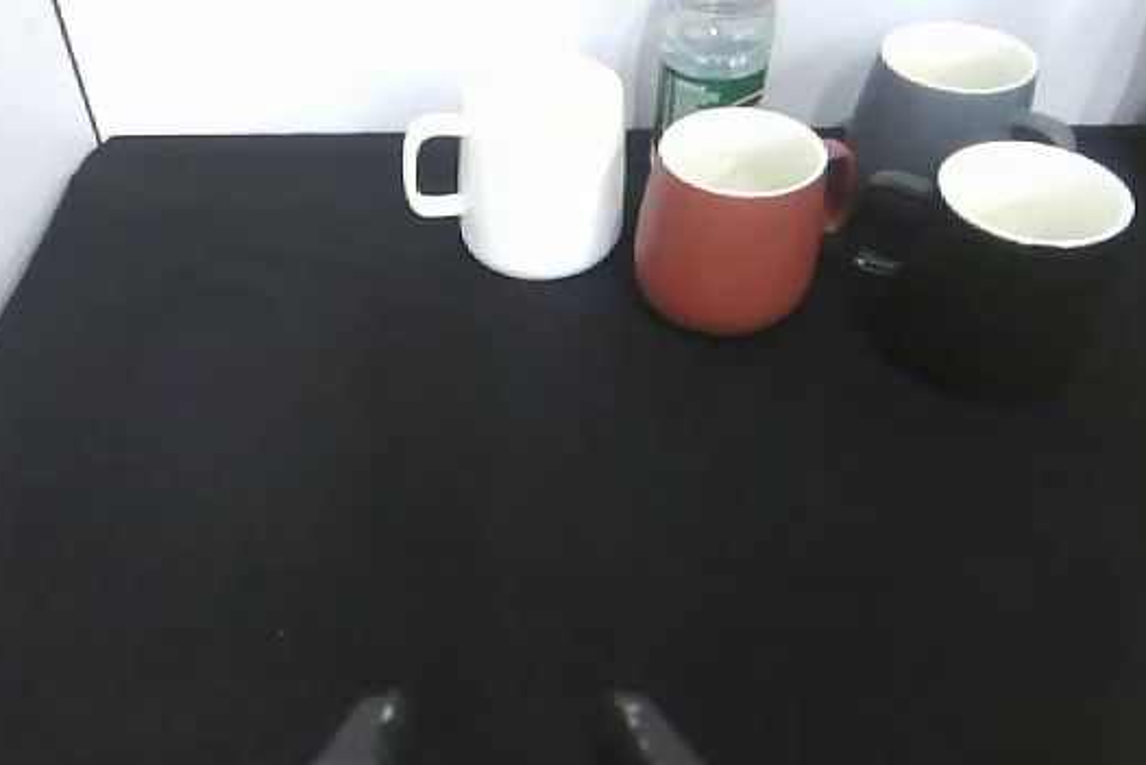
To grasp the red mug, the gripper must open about 8.4 cm.
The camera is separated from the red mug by 50.8 cm.
